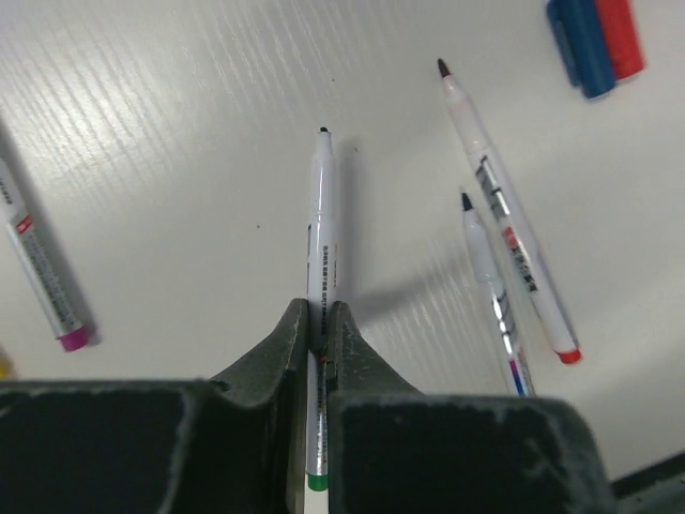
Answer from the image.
[INFO] the green-banded pen at <323, 209> depth (millimetres): 142
[INFO] the spot at pixel <598, 124> depth value (millimetres): 162
[INFO] the spot at pixel <652, 116> z-depth (millimetres): 163
[INFO] the spot at pixel <238, 293> z-depth (millimetres): 167
[INFO] the spot at pixel <275, 240> depth (millimetres): 164
[INFO] Distance (the green-banded pen at <323, 209>, the spot at pixel <116, 34>) (millimetres): 95
